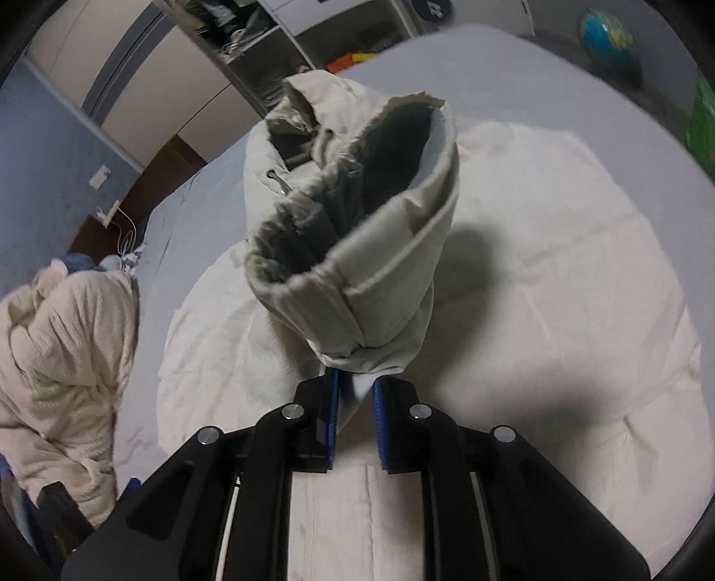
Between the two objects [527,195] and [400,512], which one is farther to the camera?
[527,195]

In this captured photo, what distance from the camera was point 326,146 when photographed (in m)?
0.261

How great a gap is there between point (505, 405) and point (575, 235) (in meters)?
0.135

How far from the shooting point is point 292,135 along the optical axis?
354 millimetres

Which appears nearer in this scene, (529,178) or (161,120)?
(529,178)

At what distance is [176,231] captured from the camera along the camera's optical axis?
71.5 cm

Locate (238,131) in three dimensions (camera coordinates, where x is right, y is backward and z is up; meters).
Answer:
(-0.657, -1.249, 0.900)

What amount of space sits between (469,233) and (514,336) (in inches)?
3.57

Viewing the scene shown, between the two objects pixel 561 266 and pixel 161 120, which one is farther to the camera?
pixel 161 120

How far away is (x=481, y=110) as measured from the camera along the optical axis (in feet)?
0.977

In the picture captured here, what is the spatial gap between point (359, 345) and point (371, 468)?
0.419 ft

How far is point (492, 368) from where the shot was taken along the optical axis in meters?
0.157

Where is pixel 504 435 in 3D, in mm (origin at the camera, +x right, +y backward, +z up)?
(40, -59, -38)

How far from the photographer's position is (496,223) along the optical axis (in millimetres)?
195

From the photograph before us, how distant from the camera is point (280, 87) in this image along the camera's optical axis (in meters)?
1.317

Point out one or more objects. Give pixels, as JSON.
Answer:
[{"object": "globe", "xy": [607, 40]}, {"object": "sleeve cuff", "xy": [357, 250]}, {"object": "blanket", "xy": [58, 357]}]

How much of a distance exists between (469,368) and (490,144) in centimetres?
21.0

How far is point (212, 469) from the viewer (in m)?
0.050
